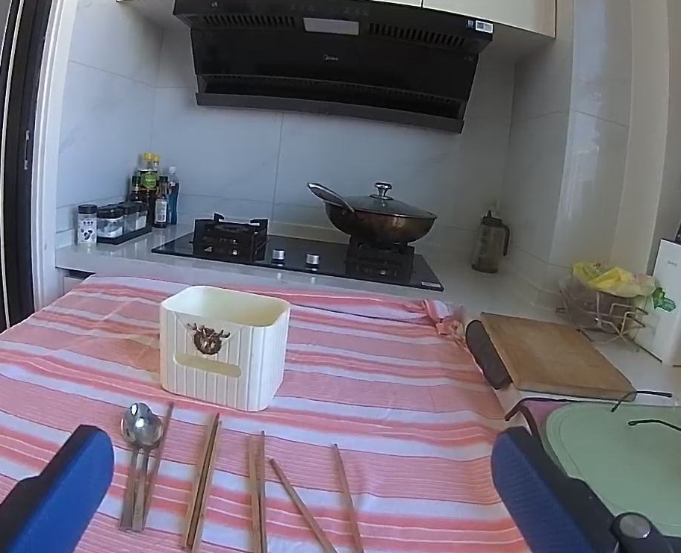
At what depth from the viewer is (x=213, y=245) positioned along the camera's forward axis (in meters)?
1.255

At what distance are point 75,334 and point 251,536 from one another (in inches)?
20.84

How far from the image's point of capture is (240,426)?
1.790 feet

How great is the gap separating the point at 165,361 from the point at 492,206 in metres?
1.265

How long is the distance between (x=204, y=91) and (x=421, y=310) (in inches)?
40.19

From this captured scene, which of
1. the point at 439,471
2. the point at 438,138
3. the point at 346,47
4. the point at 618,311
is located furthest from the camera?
the point at 438,138

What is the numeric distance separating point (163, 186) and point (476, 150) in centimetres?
108.3

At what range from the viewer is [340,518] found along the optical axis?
41.2 cm

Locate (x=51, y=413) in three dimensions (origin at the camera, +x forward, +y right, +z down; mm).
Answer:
(480, -364, 174)

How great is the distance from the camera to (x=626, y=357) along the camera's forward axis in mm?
804

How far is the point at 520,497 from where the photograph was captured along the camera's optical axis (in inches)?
3.81

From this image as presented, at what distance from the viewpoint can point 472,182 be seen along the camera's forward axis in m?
1.529

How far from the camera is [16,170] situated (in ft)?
2.988

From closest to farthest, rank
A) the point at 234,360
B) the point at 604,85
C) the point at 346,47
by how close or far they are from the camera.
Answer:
1. the point at 234,360
2. the point at 604,85
3. the point at 346,47

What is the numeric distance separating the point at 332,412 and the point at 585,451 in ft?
1.110

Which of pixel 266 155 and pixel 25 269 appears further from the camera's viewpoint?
pixel 266 155

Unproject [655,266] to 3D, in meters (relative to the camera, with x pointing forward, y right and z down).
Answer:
(0.860, 0.714, -0.030)

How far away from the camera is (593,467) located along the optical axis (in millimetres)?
412

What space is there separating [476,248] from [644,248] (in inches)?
24.26

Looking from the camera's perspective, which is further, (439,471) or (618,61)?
(618,61)

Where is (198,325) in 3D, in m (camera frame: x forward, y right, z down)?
(0.562, -0.179, 0.062)

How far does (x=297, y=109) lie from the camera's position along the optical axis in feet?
4.677

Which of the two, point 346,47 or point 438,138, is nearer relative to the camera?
point 346,47
